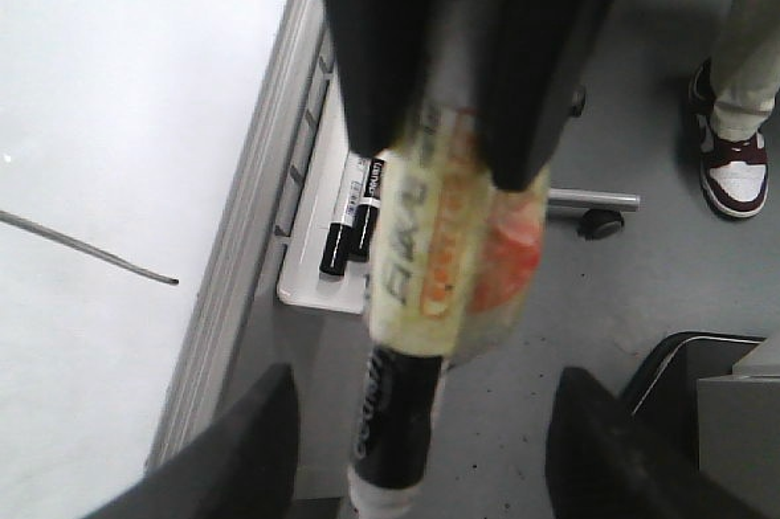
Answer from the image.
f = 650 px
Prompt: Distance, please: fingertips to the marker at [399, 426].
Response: The marker at [399, 426] is 0.7 centimeters away.

